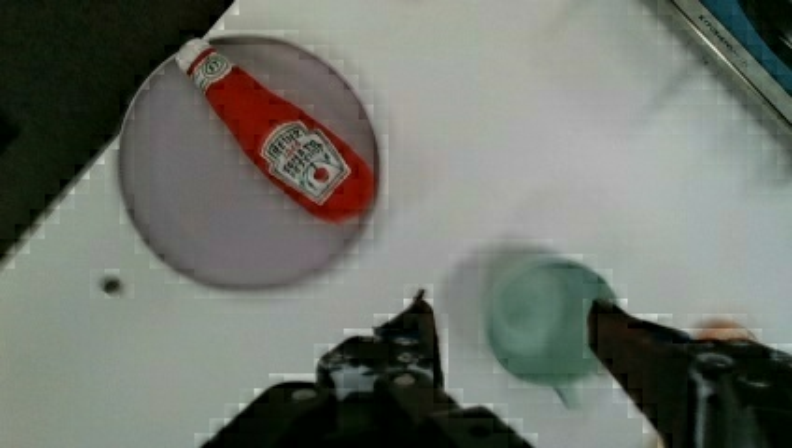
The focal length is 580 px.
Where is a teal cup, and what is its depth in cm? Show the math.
Position in the image: (548, 346)
Endpoints: (526, 379), (559, 256)
Span in the image = sqrt((559 - 526)^2 + (379 - 256)^2) = 127 px
True span ≈ 11.7 cm
Depth = focal length * true span / span in the image = 580 * 11.7 / 127 = 53.4 cm
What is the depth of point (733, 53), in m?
0.54
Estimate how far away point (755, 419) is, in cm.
9.3
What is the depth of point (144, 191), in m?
0.51
